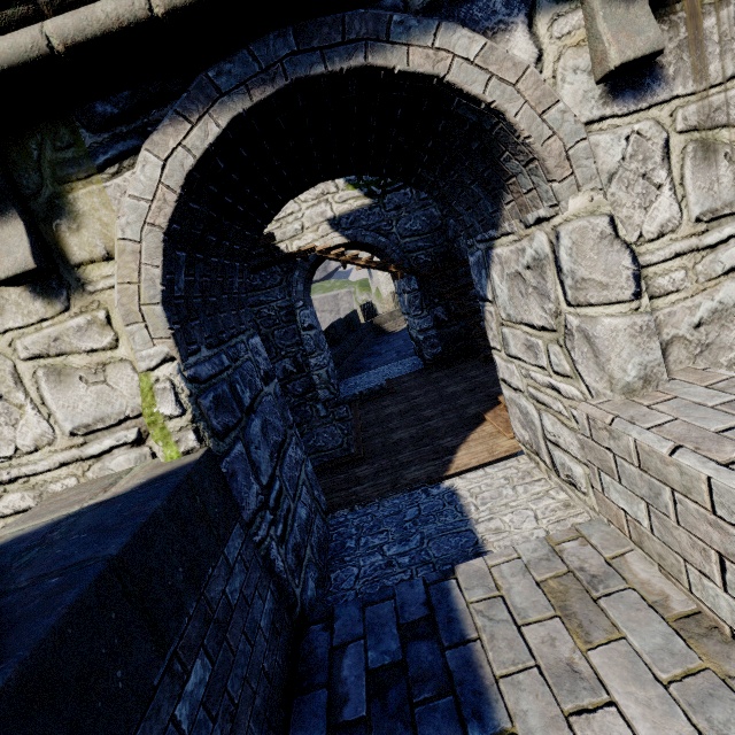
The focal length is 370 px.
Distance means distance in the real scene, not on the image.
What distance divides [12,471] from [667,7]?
5.40 m

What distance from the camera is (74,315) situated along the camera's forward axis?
248 centimetres

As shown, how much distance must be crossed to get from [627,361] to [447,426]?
4274 mm

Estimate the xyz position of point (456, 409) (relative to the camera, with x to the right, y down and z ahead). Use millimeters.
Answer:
(1759, 828, 7262)

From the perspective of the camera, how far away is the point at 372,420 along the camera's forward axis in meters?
8.18

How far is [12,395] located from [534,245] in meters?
4.03

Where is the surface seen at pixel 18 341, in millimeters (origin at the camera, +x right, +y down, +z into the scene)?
(-2367, -176, 2496)

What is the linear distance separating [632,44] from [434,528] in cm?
437

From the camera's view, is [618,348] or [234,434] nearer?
[618,348]

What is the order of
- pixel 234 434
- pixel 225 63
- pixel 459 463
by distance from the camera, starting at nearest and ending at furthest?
1. pixel 225 63
2. pixel 234 434
3. pixel 459 463

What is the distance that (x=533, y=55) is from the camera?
232cm

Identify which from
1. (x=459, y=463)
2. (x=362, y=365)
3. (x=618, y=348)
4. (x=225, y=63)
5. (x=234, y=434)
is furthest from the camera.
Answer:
(x=362, y=365)

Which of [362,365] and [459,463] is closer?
[459,463]

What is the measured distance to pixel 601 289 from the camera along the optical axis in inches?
97.6

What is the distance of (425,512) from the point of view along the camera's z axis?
15.0 ft

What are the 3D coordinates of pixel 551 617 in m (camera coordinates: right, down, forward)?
(1.21, 1.64, 2.41)

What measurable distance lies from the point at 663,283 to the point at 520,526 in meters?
2.62

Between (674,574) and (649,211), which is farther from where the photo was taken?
(649,211)

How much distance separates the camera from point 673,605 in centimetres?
224

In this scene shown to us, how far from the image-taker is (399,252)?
10.1 meters

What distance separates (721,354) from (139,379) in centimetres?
426

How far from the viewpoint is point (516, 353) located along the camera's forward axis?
4.08m

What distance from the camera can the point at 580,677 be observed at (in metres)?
2.04
